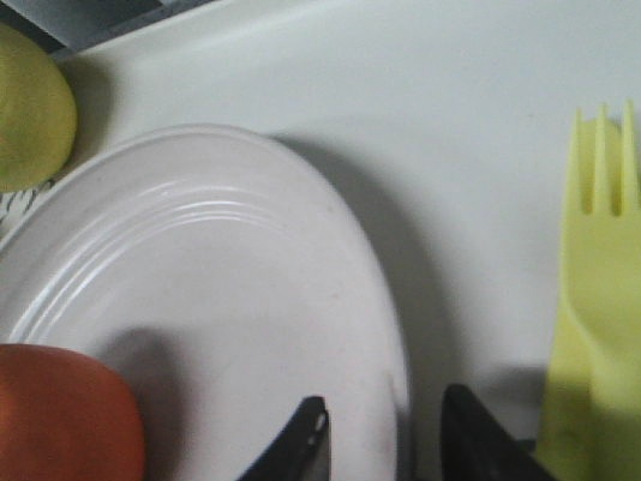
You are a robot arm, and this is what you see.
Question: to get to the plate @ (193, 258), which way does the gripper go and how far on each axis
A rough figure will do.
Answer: Should be 7 centimetres left, 0 centimetres up and 9 centimetres forward.

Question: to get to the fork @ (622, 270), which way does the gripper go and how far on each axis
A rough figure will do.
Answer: Should be 5 centimetres right, 3 centimetres up and 2 centimetres forward.

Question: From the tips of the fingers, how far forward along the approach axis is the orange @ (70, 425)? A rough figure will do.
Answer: 3 centimetres forward.

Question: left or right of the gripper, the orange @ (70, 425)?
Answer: Left, as far as I can tell.

